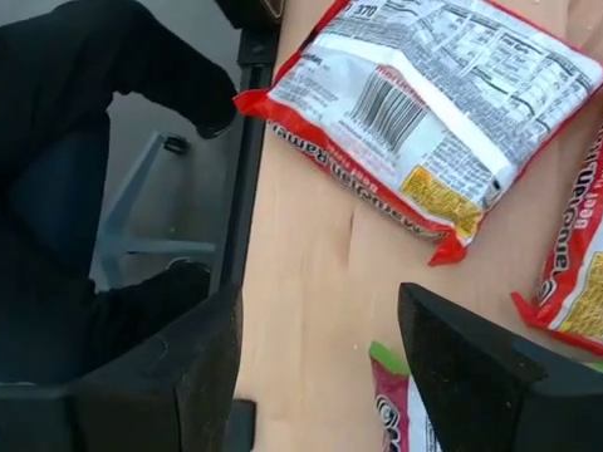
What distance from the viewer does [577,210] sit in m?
0.168

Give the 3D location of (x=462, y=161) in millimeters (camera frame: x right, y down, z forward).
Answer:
(67, -27, 171)

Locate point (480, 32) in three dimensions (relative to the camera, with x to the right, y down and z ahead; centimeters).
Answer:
(7.7, -8.3, 17.7)

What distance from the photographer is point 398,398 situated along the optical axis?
0.540ft

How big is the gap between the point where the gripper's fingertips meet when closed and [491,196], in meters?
0.103

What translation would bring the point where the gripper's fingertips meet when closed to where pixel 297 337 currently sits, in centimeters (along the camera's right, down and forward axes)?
(-0.9, 4.0, 10.6)

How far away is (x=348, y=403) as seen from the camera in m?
0.205

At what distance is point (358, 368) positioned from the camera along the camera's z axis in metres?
0.206

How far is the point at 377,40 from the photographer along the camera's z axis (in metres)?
0.180

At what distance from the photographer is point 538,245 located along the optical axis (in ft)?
0.629

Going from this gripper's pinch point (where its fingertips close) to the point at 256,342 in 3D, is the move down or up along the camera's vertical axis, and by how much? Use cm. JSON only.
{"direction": "down", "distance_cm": 4.4}

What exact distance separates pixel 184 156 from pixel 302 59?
996 millimetres

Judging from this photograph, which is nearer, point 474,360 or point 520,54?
point 474,360

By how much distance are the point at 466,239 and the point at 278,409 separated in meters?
0.129

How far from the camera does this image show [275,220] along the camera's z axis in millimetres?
228

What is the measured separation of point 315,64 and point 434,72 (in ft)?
0.171

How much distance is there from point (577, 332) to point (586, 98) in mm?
96

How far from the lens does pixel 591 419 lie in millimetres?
50

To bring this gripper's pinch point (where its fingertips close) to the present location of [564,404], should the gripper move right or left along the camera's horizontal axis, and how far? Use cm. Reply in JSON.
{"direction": "right", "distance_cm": 2.8}

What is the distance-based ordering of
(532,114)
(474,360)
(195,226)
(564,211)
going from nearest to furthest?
(474,360) < (532,114) < (564,211) < (195,226)

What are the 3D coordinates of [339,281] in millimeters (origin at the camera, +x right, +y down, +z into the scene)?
(20, 29, 214)

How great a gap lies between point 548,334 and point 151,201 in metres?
1.102

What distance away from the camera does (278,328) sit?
0.219 meters

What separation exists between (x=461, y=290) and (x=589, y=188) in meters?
0.068

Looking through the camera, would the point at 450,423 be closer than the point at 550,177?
Yes

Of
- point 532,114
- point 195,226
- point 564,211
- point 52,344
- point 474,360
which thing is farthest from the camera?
point 195,226

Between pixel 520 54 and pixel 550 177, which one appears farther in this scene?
pixel 550 177
